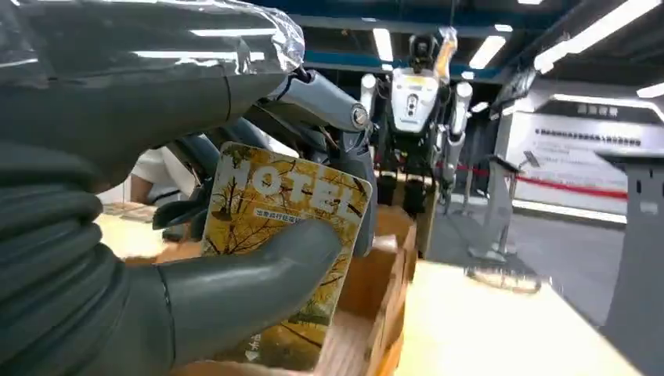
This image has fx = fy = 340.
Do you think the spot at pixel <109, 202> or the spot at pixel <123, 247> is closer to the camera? The spot at pixel <123, 247>
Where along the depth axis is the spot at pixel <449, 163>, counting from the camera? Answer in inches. Roughly 81.8 inches
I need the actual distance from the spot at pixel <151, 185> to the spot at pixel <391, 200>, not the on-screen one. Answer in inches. Roughly 60.6 inches
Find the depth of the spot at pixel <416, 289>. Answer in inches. Roughly 18.3 inches
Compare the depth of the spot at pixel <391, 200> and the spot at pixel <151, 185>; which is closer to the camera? The spot at pixel <151, 185>
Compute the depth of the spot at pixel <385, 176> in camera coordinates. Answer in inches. Roughly 86.9 inches
